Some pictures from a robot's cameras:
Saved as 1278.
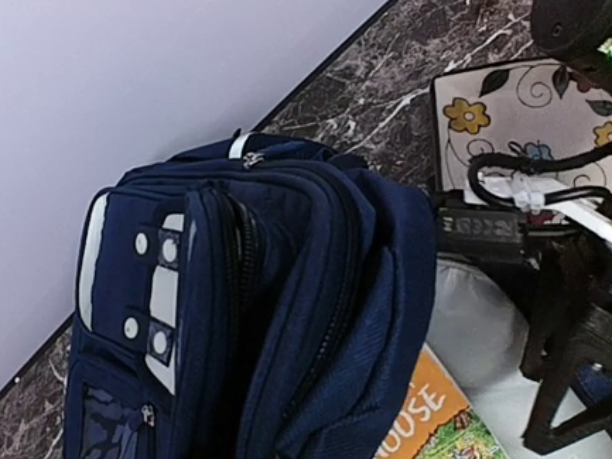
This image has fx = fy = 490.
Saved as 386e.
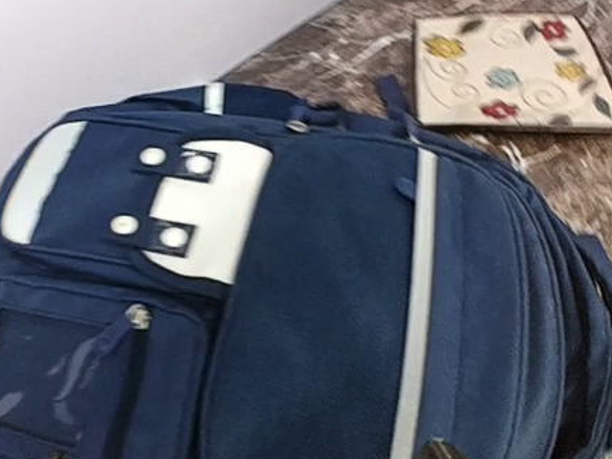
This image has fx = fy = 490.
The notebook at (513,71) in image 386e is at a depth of 465 mm.
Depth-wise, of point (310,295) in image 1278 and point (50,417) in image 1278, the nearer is point (310,295) in image 1278.
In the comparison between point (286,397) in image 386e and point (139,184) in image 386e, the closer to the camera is point (286,397) in image 386e.
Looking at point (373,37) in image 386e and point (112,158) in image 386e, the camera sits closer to point (112,158) in image 386e.
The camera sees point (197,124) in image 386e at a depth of 344 mm.
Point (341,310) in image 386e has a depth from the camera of 252 mm.
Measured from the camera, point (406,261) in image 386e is 263 mm away.
